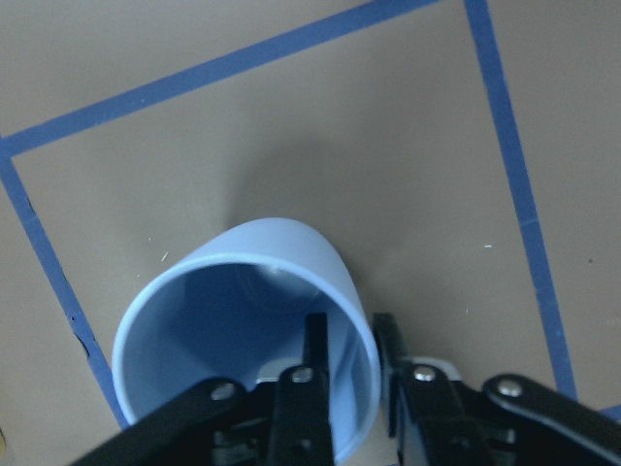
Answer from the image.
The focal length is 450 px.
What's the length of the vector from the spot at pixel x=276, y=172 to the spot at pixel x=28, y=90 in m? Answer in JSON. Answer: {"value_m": 0.123}
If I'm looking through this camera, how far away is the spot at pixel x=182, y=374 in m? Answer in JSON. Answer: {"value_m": 0.167}
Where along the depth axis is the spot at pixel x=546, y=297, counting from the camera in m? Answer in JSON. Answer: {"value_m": 0.232}
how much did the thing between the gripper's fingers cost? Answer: can't tell from the photo
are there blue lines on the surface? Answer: yes, there are blue lines marked on it.
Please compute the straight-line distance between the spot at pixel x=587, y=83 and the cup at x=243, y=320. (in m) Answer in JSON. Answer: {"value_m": 0.195}
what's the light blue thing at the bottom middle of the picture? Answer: a cup
